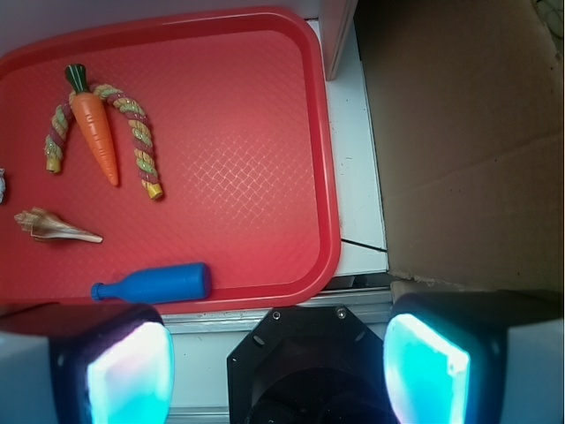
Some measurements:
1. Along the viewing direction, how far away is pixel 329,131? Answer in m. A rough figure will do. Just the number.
0.29
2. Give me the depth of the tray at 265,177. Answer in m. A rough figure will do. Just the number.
0.29
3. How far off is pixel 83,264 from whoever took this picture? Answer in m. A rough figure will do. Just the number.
0.29
